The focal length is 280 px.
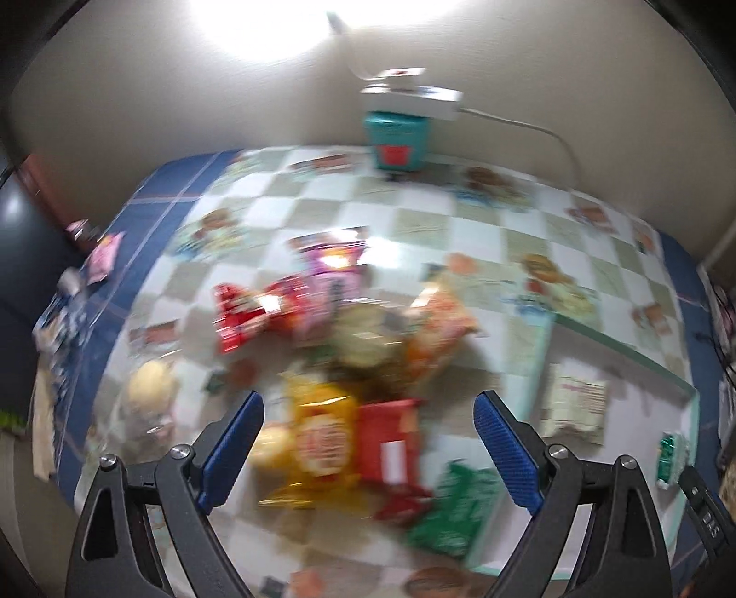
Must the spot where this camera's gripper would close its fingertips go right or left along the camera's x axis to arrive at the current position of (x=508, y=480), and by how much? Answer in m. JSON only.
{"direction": "right", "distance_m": 0.049}

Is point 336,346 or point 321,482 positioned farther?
point 336,346

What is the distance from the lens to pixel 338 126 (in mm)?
376

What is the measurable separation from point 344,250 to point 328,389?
5.02 inches

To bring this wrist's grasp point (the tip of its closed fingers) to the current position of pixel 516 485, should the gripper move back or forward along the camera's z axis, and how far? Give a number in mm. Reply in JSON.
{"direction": "back", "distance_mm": 61}

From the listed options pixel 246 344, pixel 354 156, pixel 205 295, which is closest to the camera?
pixel 246 344

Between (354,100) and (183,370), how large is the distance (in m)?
0.420

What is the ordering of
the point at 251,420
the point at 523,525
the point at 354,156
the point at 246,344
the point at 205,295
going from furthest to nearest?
1. the point at 354,156
2. the point at 205,295
3. the point at 246,344
4. the point at 523,525
5. the point at 251,420

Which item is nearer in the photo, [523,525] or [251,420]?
[251,420]

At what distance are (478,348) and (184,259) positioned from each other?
36.1 cm

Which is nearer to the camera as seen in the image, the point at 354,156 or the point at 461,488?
the point at 461,488

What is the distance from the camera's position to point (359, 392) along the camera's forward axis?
21.5 cm

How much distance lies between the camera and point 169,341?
0.838 feet

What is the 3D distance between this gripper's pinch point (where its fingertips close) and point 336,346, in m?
0.079

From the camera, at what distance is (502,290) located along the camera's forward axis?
264mm

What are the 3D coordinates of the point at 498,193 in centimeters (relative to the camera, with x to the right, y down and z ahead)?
(18.2, -16.9, 33.4)

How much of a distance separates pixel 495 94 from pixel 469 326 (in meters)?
0.330

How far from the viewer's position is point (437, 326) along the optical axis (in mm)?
212

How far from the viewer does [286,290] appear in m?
0.256

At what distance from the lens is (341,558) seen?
0.161m

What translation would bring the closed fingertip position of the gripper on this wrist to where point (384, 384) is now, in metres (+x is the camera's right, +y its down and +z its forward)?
(0.014, 0.017, 0.081)

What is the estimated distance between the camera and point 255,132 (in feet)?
1.314

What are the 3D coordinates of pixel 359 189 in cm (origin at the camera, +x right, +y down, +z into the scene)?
(-1.0, -16.7, 34.5)

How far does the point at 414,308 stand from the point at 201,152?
0.561 meters

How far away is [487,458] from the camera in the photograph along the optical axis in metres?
0.193

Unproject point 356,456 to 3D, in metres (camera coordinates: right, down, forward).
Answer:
(-0.007, 0.097, 0.178)

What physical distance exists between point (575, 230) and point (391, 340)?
325mm
